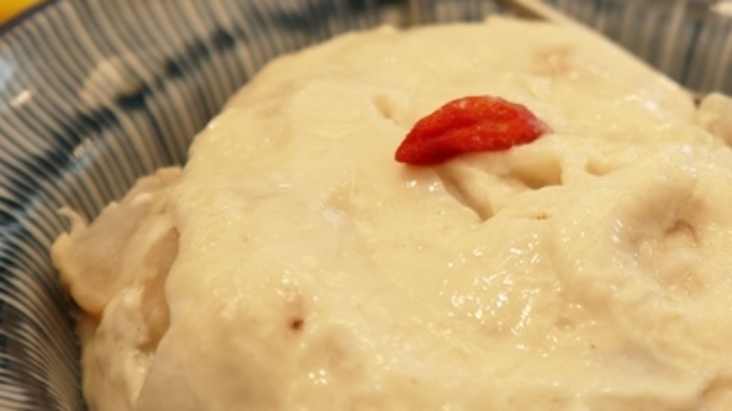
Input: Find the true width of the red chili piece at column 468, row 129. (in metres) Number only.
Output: 0.006
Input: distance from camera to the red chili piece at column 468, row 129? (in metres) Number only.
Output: 0.232
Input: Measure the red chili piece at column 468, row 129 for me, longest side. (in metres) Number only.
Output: 0.016
